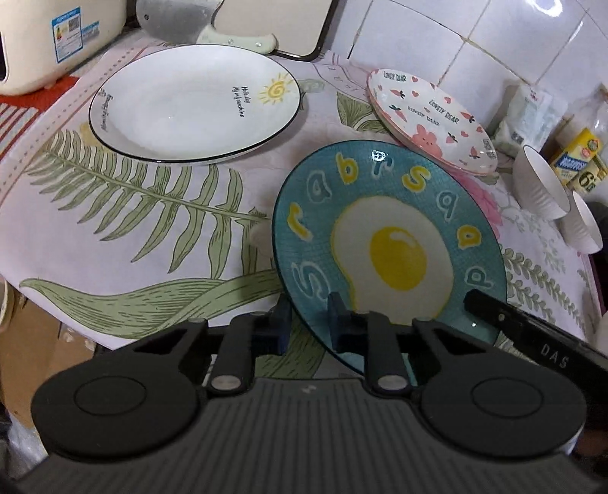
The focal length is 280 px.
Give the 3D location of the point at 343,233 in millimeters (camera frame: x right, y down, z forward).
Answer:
(27, -2, 209)

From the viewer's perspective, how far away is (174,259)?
175 mm

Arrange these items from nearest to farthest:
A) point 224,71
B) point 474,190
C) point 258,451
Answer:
point 258,451 → point 224,71 → point 474,190

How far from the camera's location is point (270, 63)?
272 mm

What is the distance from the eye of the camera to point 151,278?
164 millimetres

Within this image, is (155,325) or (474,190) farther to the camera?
(474,190)

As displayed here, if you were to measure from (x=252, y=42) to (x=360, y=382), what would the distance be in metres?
0.40

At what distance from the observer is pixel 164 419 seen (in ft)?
0.14

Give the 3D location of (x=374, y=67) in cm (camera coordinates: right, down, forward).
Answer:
(10.9, -27.1, 39.2)

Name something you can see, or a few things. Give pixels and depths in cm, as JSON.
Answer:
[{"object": "teal plate", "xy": [391, 243], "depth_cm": 21.6}, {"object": "sun", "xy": [277, 89], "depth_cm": 26.5}, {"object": "pink rabbit plate", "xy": [429, 117], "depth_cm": 35.2}, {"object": "cleaver", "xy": [182, 22], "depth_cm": 29.8}]

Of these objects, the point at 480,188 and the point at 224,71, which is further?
the point at 480,188

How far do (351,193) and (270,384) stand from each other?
0.603ft

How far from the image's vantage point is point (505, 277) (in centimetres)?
19.0

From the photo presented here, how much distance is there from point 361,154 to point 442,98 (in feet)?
0.84

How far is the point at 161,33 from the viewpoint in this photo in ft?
1.01

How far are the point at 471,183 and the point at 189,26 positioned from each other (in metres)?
0.45

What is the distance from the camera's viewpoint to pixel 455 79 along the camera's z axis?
0.37 metres

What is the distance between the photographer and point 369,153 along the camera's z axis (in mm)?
233
